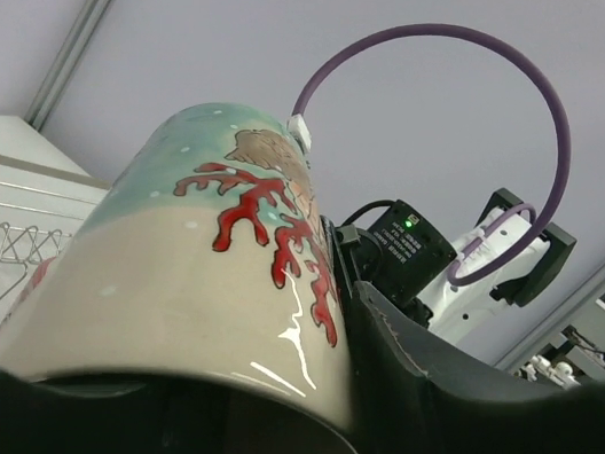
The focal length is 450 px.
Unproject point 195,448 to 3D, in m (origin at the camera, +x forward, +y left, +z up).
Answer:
(0.090, 0.022, -0.046)

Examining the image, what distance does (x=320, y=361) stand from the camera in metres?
0.089

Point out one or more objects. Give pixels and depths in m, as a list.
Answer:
- mug [195,292]: 0.082 m

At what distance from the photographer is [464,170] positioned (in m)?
0.793

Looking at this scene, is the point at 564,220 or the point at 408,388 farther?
the point at 564,220

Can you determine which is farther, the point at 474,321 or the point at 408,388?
the point at 474,321

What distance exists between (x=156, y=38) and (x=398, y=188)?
1.749 ft

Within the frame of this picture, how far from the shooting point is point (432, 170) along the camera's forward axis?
2.633ft

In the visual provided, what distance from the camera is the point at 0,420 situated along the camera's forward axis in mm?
37

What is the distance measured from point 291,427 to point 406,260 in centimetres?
18.5

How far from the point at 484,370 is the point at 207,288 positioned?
5.1 centimetres

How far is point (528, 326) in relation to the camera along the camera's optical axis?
0.837 meters

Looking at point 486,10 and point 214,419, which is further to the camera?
point 486,10

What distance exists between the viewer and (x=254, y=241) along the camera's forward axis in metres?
0.100

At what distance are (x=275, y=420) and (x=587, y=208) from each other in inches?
32.22

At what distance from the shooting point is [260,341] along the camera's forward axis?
80 mm

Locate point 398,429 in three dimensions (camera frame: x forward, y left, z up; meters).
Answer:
(0.085, -0.018, -0.039)

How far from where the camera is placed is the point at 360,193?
832 mm
